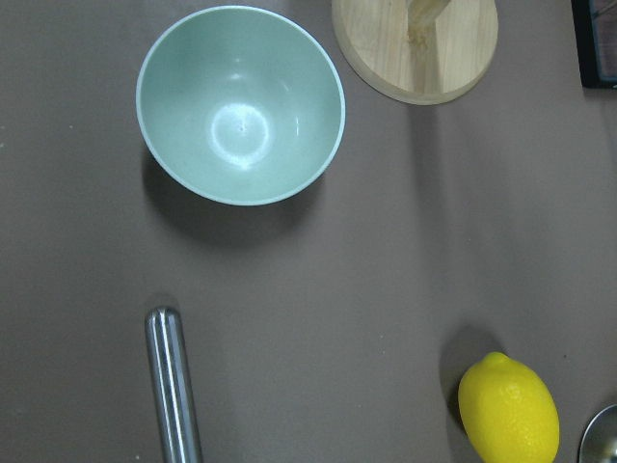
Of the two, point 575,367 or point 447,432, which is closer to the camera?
point 447,432

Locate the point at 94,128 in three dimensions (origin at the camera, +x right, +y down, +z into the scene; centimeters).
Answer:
(-15.5, -7.3, 32.2)

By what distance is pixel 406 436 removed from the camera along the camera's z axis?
0.343 meters

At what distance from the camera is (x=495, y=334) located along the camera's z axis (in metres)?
0.367

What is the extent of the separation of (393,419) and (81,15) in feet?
1.258

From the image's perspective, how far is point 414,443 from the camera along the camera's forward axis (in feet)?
1.128

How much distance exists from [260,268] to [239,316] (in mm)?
39

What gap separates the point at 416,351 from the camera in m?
0.352

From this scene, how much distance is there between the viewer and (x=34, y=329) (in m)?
0.300

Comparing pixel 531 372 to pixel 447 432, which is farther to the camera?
pixel 447 432

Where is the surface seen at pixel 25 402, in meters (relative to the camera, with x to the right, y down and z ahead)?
(-0.189, 0.115, 0.295)

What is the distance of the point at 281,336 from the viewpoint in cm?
33.3

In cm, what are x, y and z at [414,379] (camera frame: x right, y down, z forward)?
(8.2, 11.7, 34.9)

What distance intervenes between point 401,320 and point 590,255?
18.7 cm

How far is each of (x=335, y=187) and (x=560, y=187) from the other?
207 millimetres

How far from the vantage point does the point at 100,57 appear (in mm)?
328

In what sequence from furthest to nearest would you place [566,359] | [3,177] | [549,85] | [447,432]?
1. [549,85]
2. [566,359]
3. [447,432]
4. [3,177]

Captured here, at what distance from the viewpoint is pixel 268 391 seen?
326mm

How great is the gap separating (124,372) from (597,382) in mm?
383

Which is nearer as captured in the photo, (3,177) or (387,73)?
(3,177)

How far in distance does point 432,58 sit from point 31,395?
1.284 ft

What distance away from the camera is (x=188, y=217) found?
32.8 centimetres

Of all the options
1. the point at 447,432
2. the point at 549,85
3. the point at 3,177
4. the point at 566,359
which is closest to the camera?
the point at 3,177
